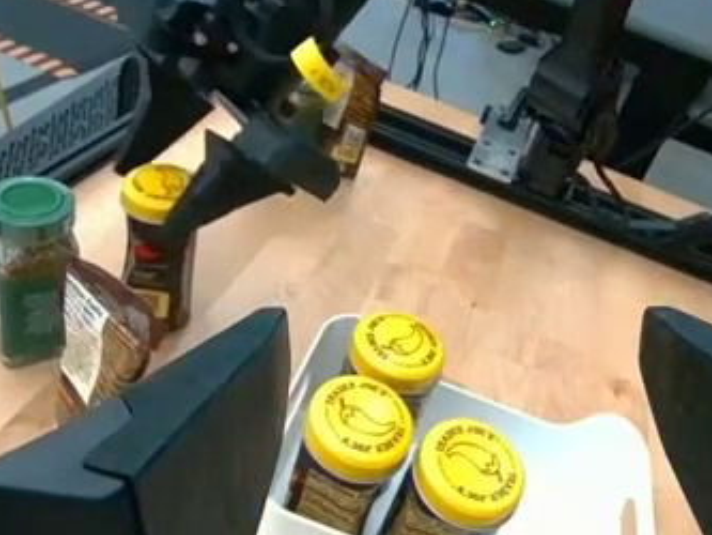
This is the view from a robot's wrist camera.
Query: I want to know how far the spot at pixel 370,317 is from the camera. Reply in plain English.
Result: It's about 36.2 cm away.
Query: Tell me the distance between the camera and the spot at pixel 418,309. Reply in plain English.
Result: It's 55.6 cm away.
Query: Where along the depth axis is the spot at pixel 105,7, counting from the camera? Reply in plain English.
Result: Maybe 278.5 cm.
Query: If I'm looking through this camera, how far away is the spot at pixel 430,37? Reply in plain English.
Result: It's 117.8 cm away.
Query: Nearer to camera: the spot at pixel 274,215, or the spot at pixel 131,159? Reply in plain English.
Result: The spot at pixel 131,159 is nearer.
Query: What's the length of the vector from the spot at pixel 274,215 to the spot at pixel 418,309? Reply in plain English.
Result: I'd say 15.0 cm.
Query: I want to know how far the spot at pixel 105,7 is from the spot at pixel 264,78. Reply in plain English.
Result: 275.4 cm
